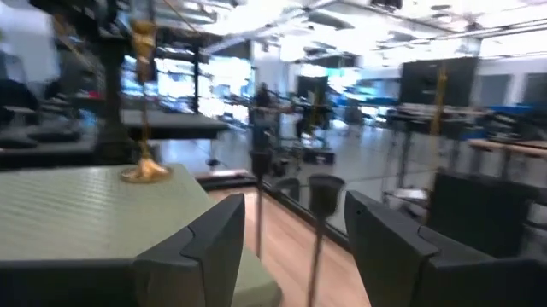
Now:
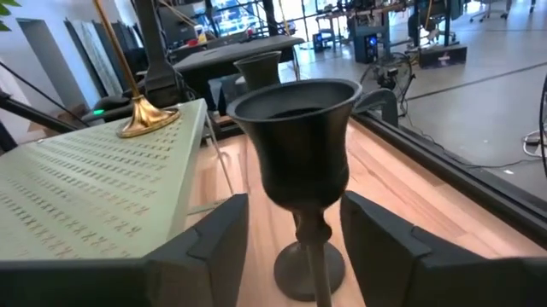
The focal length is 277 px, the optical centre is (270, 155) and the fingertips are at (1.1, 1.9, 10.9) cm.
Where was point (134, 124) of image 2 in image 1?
[141, 174]
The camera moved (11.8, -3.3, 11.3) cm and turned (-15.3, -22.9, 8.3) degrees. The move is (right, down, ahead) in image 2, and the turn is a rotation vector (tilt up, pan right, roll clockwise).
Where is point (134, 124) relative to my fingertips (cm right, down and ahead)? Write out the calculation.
In image 1: (141, 174)
Lens distortion: small
Corrected for the turn = (141, 174) rotated by (15.3, 22.9, -8.3) degrees = (258, 110)
Shift in x = 258 - 134 = 124 px
Pixels from centre = 258 - 270 = -12 px
Depth = (focal length * move right - pixels from centre * move ahead) / shift = (277 * 11.8 - (-12) * 11.3) / 124 = (3268.6 - (-135.6)) / 124 = 3404.2 / 124 = 27.5 cm
Right of the camera = (x - centre x) * depth / focal length = (134 - 270) * 27.5 / 277 = -13.5 cm
Down from the camera = (y - centre y) * depth / focal length = (124 - 155) * 27.5 / 277 = -3.1 cm
From the fingertips = (right, down, depth) - fingertips = (-13.5, -3.1, 27.5) - (1.1, 1.9, 10.9) = (-14.6, -5.0, 16.6) cm
Between the fingers? no
